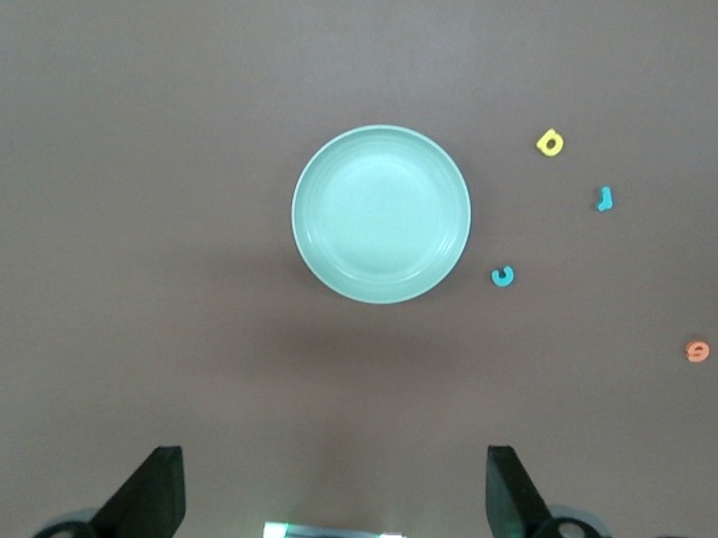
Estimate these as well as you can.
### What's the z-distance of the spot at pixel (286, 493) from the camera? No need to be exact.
27 inches.

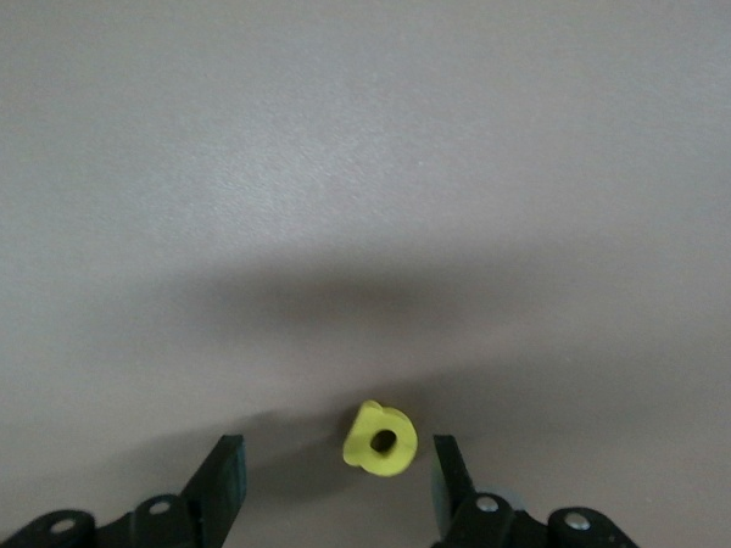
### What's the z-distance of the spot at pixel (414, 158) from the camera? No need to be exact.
7 inches.

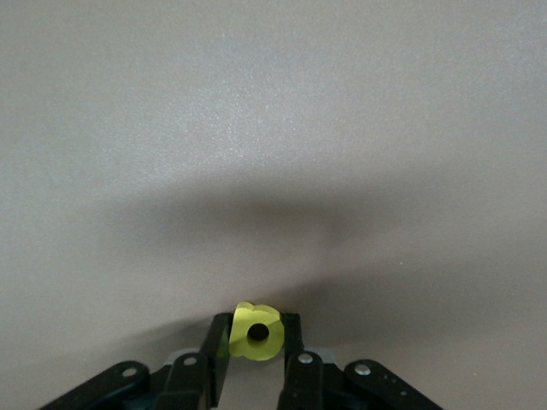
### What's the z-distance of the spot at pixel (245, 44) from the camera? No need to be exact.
6 inches.

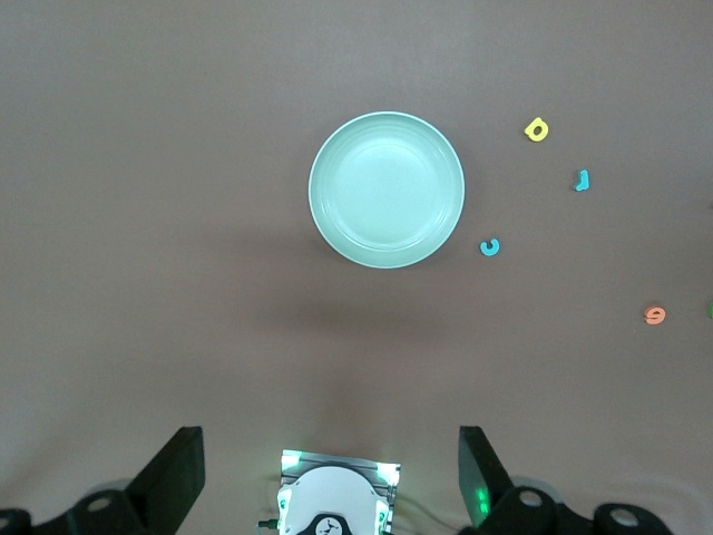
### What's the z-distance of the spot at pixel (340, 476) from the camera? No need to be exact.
27 inches.

